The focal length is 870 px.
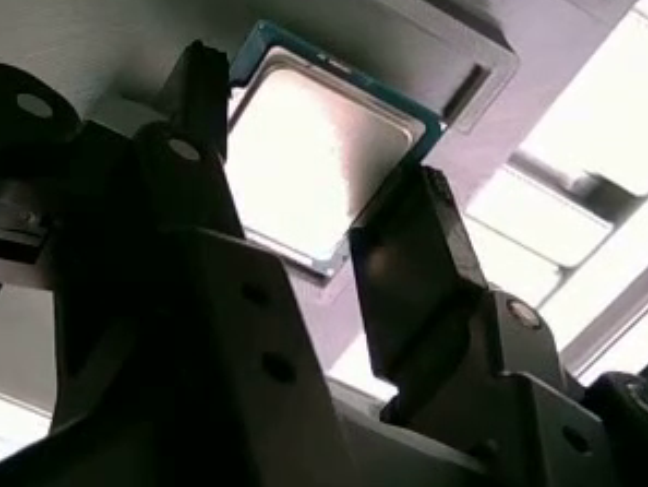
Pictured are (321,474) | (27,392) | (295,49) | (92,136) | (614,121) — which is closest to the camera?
(321,474)

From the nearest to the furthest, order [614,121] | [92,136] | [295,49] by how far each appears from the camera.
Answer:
[92,136]
[295,49]
[614,121]

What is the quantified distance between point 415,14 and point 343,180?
0.03 m

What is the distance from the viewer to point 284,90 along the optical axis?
0.455ft

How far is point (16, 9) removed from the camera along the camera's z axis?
0.15 meters

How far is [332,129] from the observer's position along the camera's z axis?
0.472 feet

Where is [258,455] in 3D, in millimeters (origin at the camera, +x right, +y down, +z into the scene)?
(-5, 17, 70)

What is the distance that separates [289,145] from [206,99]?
2.0 cm

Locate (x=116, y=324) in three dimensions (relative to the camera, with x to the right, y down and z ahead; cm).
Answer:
(-2.3, 0.9, 9.6)

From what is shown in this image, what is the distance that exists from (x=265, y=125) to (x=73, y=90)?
47mm

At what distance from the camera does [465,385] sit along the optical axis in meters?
0.11

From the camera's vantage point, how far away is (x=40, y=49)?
15.9 cm

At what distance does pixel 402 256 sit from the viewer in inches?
5.70

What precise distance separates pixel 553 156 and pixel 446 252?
0.07 m

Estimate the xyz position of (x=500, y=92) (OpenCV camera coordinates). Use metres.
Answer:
(0.034, -0.030, 0.172)

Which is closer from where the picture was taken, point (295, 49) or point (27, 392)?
point (295, 49)

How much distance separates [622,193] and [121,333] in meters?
0.14

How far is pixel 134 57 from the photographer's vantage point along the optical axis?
16.2 centimetres

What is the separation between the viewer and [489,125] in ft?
0.58

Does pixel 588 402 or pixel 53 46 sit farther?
pixel 53 46

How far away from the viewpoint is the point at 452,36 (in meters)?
0.15

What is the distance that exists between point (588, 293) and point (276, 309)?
0.467ft

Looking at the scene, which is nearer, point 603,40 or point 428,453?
point 428,453
